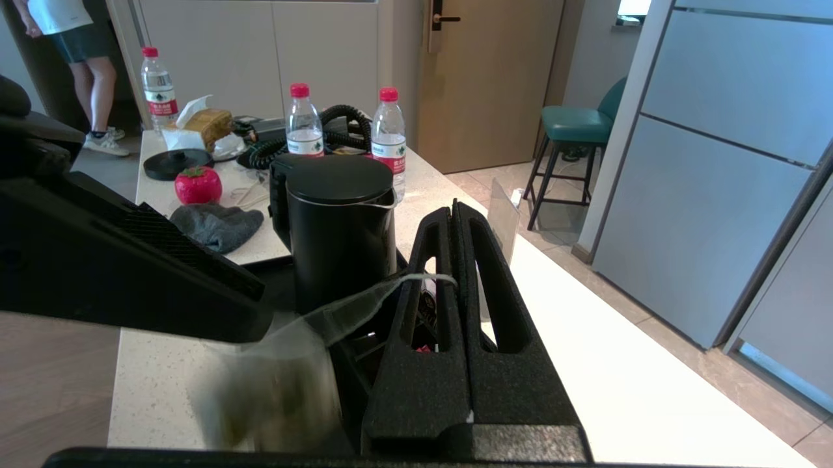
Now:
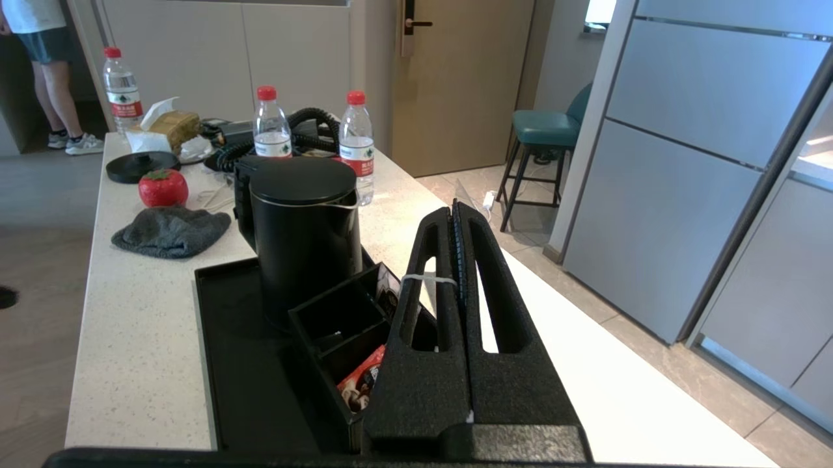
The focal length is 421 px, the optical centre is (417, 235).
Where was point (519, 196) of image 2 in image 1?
[547, 194]
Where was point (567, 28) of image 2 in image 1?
[598, 21]
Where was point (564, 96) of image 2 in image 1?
[595, 91]
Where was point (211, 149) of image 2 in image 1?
[243, 147]
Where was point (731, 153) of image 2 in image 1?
[778, 150]
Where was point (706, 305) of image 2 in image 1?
[746, 310]
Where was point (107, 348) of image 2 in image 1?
[146, 344]
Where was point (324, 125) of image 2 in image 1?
[354, 122]
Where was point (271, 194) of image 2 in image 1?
[308, 193]
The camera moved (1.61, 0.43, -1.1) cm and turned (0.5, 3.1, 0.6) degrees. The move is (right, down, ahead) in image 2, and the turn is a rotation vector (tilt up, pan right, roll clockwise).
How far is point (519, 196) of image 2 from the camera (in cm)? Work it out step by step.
Same point in image 1: (547, 194)
Lens distortion: small
Without the rotation = (547, 194) rotated by (-0.5, -3.1, -0.6) degrees = (522, 197)
Parallax in x = 522 - 519 = 3 px, too small to triangulate
Depth by eye ~ 252.7 cm
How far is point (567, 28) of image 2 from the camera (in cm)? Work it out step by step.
Same point in image 1: (598, 21)
Lens distortion: small
Without the rotation = (598, 21) rotated by (-0.5, -3.1, -0.6) degrees = (569, 28)
Parallax in x = 569 - 567 = 2 px, too small to triangulate
Depth by eye ~ 306.6 cm
